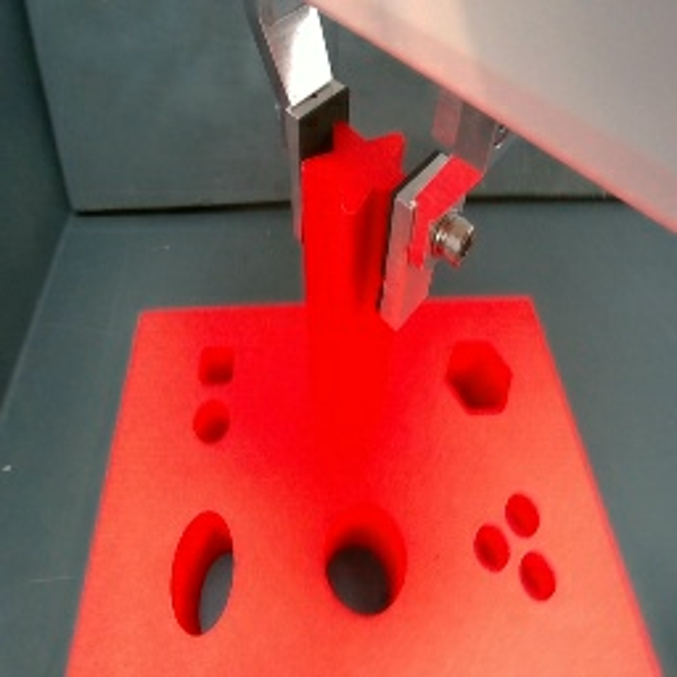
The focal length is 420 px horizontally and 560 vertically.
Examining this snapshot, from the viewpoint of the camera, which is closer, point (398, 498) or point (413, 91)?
point (398, 498)

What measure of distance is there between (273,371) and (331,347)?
0.074 metres

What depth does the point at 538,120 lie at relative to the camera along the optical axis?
6.8cm

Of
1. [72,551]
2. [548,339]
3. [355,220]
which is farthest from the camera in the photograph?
[548,339]

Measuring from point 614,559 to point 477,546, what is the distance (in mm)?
57

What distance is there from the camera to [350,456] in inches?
7.76

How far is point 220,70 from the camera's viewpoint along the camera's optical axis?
0.320 m

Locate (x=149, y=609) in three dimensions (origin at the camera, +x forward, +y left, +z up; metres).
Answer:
(0.165, 0.073, -0.081)

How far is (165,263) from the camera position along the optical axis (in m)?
0.317

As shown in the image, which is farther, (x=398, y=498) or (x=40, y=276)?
(x=40, y=276)

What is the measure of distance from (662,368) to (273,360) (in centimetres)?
26.9

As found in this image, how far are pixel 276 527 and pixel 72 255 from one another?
25.0cm

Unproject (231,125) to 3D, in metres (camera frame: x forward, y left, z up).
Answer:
(0.328, 0.079, 0.129)

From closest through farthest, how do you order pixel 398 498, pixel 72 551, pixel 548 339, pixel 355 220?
pixel 355 220 → pixel 398 498 → pixel 72 551 → pixel 548 339

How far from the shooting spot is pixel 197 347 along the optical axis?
0.223 metres

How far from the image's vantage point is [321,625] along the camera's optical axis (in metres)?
0.164

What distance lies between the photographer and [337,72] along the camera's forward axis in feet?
1.068

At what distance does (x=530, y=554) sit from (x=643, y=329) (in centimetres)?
20.2

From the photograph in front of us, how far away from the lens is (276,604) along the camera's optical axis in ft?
0.548

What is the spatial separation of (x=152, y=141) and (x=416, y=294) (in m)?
0.281

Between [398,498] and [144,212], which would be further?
[144,212]

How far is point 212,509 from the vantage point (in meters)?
0.184

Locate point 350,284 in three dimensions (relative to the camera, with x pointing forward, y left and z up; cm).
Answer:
(12.9, -0.6, 1.3)
